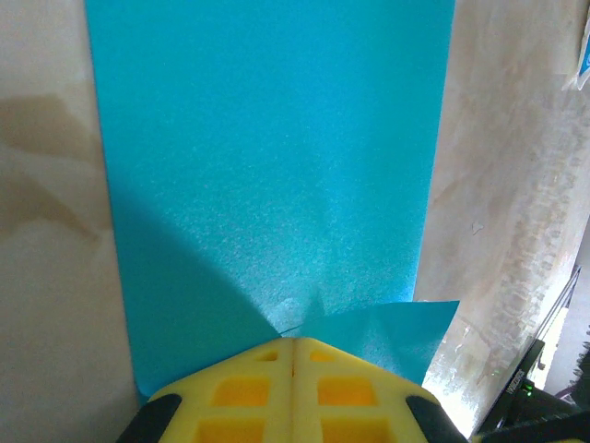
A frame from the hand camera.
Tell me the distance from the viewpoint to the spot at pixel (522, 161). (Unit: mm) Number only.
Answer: 198
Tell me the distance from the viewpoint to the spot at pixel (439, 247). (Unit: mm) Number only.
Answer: 147
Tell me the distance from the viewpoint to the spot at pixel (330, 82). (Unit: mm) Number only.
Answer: 80
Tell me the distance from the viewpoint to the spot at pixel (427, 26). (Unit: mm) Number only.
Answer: 100
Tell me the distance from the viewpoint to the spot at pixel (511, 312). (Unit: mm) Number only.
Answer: 289
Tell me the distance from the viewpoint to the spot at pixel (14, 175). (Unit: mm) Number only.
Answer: 45
